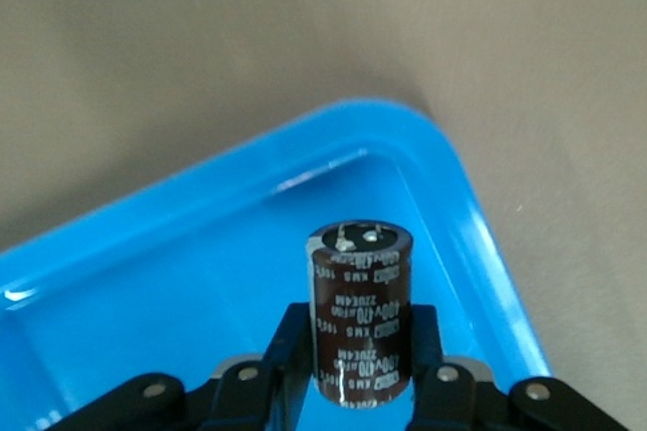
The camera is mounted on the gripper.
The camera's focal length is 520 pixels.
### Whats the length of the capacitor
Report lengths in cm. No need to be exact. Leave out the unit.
5

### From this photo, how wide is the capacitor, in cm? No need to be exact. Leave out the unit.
3

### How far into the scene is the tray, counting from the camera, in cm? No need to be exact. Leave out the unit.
19

